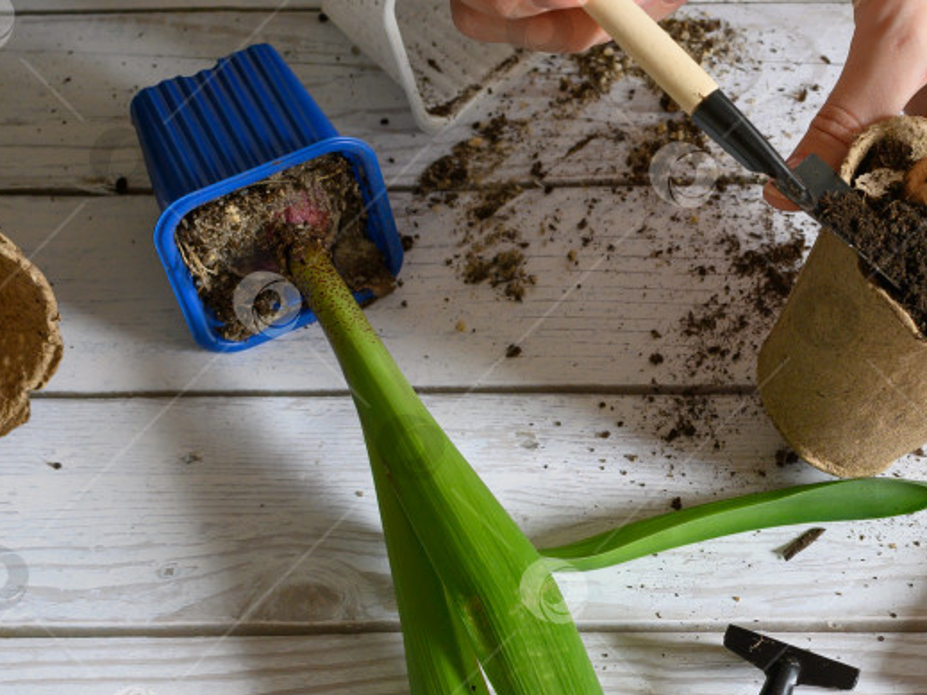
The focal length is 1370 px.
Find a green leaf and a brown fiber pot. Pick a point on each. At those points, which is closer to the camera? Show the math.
Green leaf: pixel (749, 517), depth ~ 44.6 cm
Brown fiber pot: pixel (870, 345), depth ~ 39.8 cm
Comparison: 39.8 < 44.6
Closer: brown fiber pot
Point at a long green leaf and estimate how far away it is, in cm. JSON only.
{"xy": [502, 622], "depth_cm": 40.2}
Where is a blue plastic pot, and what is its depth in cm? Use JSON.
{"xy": [243, 154], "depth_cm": 45.0}
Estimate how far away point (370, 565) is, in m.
0.467
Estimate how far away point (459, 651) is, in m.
0.420
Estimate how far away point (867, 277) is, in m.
0.381
